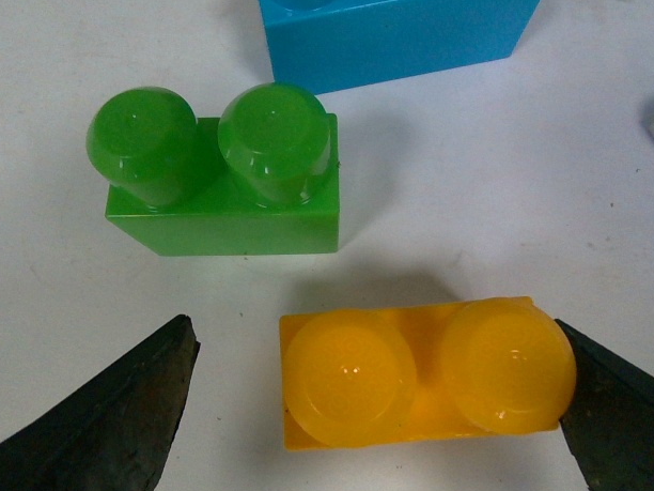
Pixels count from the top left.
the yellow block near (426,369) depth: 9.3cm
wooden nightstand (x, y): wooden nightstand not visible
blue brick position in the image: (400,27)
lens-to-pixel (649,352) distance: 13.6cm
